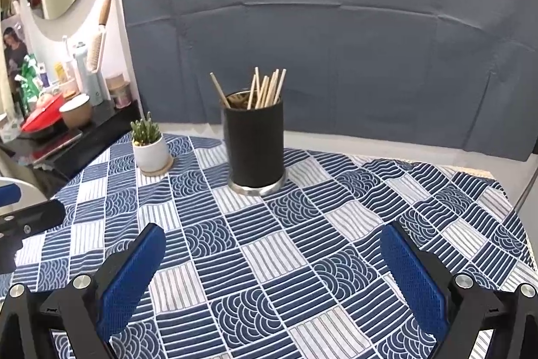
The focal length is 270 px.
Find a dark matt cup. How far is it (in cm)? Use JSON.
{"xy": [254, 134], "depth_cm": 42.2}
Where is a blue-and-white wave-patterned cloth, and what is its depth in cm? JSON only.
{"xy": [273, 313], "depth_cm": 28.4}
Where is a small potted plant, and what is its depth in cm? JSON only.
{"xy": [152, 158], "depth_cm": 51.1}
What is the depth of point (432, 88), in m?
0.499
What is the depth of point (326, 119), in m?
0.616
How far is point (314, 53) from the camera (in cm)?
54.1
